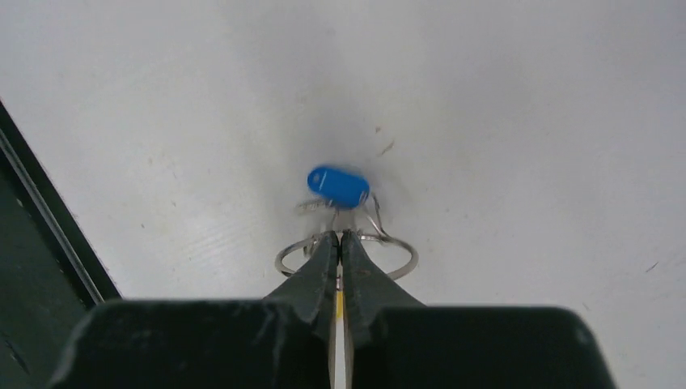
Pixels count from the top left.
Tell me the distance from the camera to the spot at (338, 186). (in inches) Answer: 10.4 inches.
What's the 3D distance the spot at pixel (559, 233) to the spot at pixel (600, 215)? (in inches) Answer: Around 1.6 inches.
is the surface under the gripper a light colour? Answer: yes, it's a whitish surface.
dist the spot at (338, 186) to the spot at pixel (81, 91)? (in inches) Answer: ~7.6 inches
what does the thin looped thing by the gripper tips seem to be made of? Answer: it looks like it's made of metal wire.
Camera-to-spot at pixel (539, 128) range? (in inches) Answer: It's 11.0 inches away.
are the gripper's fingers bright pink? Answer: no, they're black.
